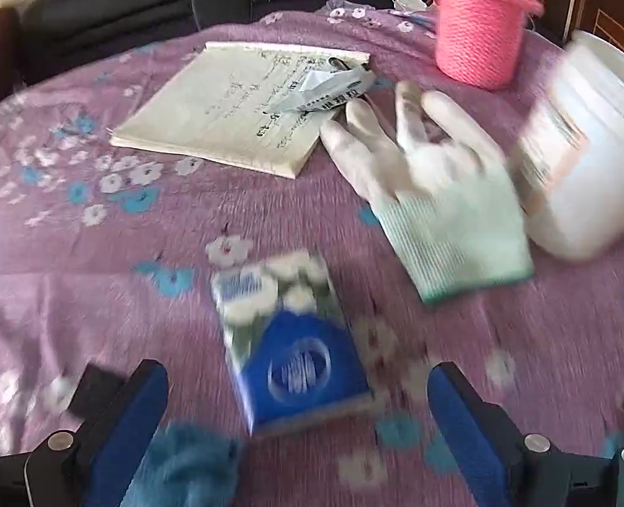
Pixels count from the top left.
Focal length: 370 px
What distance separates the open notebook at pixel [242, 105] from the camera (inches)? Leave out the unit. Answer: 11.4
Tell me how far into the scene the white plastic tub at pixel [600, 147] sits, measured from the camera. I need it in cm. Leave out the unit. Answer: 12.2
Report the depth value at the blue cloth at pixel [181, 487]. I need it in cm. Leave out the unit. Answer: 10.7
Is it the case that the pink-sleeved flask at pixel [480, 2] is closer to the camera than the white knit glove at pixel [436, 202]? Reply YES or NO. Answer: NO
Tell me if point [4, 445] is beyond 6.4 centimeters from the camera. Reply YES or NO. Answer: YES
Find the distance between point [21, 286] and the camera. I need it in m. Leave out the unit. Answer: 0.206
